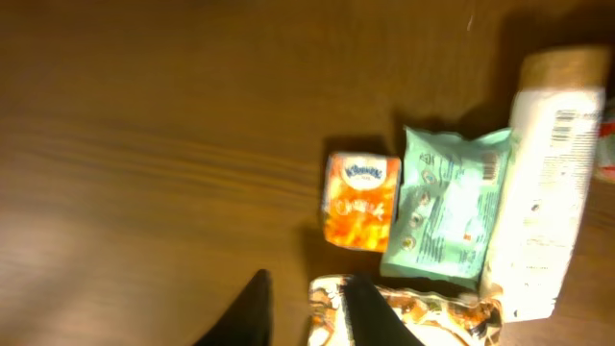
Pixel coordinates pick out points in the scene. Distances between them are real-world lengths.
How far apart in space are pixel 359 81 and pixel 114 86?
0.22 metres

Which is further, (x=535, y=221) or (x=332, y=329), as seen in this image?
(x=332, y=329)

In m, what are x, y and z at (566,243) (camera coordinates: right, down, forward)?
(0.189, 0.052, 0.223)

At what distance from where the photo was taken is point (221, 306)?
11.63 inches

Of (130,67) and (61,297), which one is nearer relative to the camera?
(130,67)

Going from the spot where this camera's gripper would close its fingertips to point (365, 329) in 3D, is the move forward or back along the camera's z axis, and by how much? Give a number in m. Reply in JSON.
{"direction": "back", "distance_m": 0.031}

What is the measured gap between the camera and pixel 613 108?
220 mm

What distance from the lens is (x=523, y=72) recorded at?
227mm

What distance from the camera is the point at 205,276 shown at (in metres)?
0.29

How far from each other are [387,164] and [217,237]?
16.6cm

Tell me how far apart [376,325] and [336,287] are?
7.59 inches

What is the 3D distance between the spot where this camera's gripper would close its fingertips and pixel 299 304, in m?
0.21

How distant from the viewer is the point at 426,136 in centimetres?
23.2

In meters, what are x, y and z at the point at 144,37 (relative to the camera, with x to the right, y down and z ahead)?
(-0.140, -0.118, 0.270)

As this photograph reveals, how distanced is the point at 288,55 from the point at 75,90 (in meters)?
0.20

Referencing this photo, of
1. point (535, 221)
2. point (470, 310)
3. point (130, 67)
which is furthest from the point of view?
point (130, 67)

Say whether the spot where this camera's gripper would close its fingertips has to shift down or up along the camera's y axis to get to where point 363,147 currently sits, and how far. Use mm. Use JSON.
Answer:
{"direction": "up", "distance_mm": 56}

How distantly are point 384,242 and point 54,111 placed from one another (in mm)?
319

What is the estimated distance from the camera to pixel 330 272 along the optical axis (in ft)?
0.92

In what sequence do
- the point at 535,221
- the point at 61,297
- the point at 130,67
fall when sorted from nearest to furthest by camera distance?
the point at 535,221
the point at 130,67
the point at 61,297

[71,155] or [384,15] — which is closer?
[384,15]

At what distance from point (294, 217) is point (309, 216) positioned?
0.01m

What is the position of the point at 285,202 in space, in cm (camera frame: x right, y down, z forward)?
(-1.7, 2.7, 27.7)

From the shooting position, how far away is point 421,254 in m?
0.24

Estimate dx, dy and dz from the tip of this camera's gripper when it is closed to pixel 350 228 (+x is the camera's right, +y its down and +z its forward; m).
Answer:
(0.037, 0.010, 0.156)

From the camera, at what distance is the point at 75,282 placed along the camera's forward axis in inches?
12.09

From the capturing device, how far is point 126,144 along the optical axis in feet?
0.93
